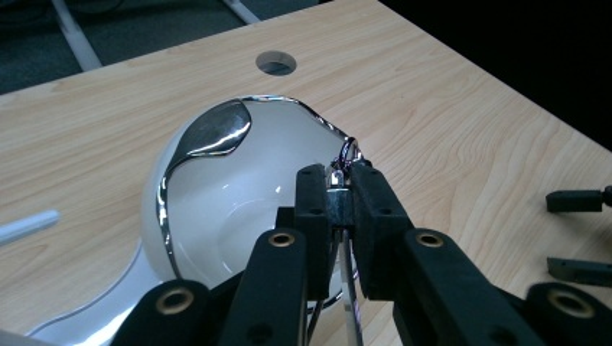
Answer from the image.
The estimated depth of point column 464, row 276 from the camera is 60 millimeters.
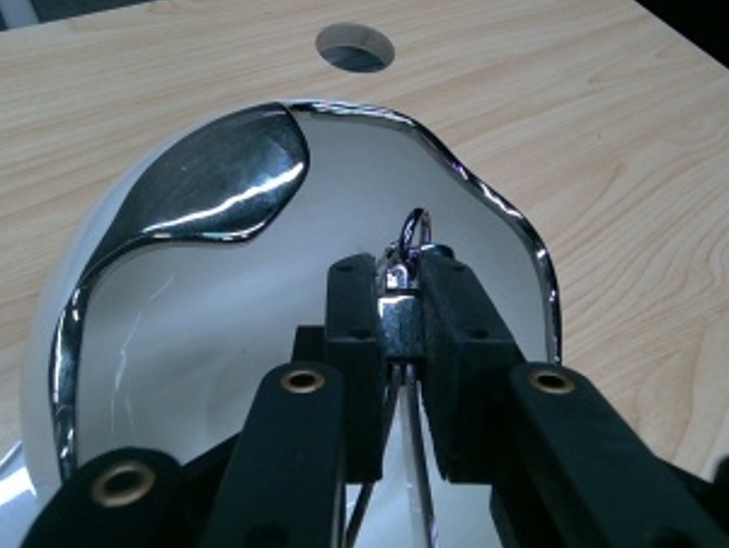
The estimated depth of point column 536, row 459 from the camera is 63 millimeters.
